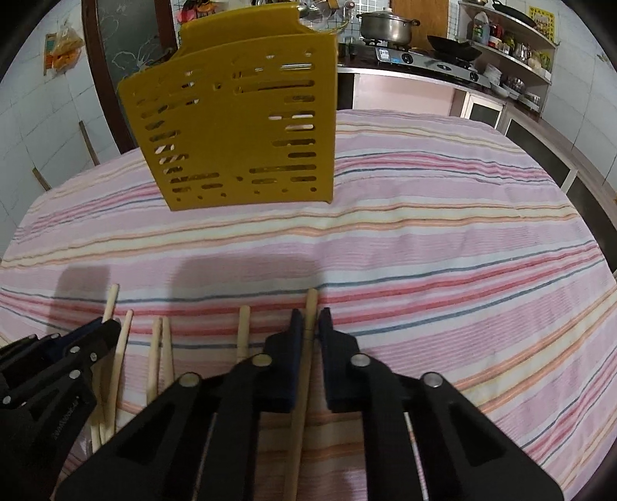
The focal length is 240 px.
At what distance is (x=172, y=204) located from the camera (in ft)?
0.61

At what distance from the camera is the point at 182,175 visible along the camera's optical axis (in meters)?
0.16

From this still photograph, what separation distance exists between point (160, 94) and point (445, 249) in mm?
224

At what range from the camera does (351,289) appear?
13.4cm

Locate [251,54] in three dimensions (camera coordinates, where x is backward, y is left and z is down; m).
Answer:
(-0.097, 0.033, -0.114)

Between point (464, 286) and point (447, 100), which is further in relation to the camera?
point (447, 100)

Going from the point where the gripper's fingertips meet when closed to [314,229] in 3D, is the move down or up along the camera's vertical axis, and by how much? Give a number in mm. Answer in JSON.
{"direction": "up", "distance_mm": 53}

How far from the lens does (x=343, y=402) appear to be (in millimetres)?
67

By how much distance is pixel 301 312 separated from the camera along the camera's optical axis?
0.418 feet

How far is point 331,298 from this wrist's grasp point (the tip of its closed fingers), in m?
0.02

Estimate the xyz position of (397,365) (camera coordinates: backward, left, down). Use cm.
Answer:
(-10.7, -4.5, 5.8)

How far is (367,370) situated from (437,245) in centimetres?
11.5

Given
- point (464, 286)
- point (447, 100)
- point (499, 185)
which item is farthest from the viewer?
point (447, 100)

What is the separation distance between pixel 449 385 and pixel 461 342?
0.07m

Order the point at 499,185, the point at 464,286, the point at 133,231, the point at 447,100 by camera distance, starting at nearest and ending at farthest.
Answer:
1. the point at 464,286
2. the point at 133,231
3. the point at 499,185
4. the point at 447,100

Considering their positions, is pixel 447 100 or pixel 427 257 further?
pixel 447 100

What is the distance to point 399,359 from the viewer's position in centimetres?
10.8

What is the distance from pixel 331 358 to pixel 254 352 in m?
0.05

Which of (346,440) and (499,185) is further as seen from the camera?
(499,185)

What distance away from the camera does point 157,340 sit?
0.381 feet

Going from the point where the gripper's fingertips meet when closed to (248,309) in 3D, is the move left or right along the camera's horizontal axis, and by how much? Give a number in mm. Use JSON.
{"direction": "left", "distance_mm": 35}

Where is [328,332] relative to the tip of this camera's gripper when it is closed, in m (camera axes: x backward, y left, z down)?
(0.029, -0.007, -0.002)

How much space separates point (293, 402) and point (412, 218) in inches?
5.91

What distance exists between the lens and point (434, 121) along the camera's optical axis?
11.16 inches

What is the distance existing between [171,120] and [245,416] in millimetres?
173

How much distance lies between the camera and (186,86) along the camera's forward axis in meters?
0.11

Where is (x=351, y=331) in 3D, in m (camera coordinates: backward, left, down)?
(-0.120, -0.022, 0.041)
